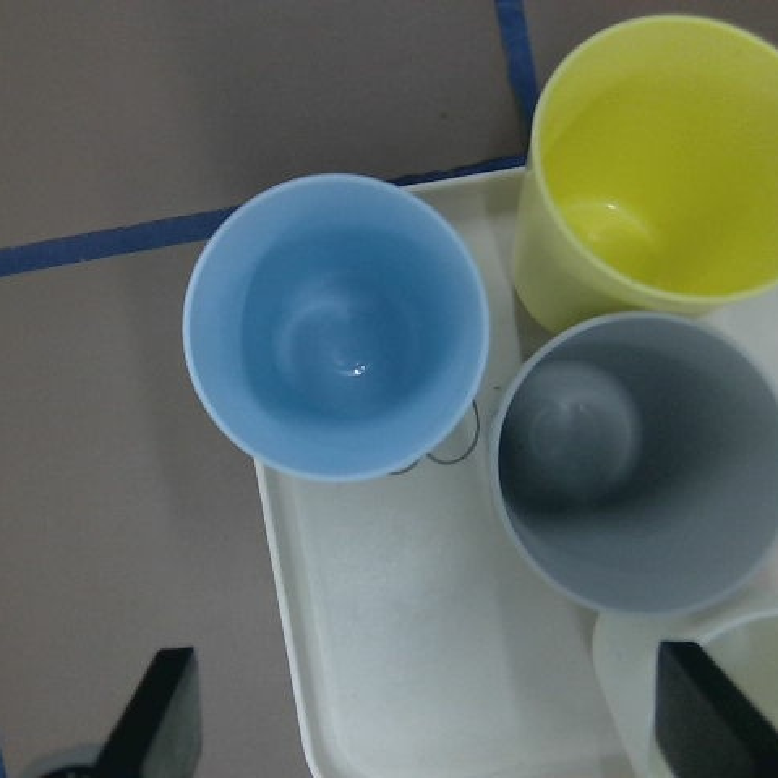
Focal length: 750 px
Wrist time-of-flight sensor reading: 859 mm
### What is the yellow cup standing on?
The white tray

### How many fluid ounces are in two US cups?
Two US cups hold 16 US fluid ounces.

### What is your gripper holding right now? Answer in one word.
Nothing

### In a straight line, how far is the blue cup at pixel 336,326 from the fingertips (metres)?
0.132 m

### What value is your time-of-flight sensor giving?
859 mm

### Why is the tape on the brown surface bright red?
The tape on the brown surface is actually blue, not red.

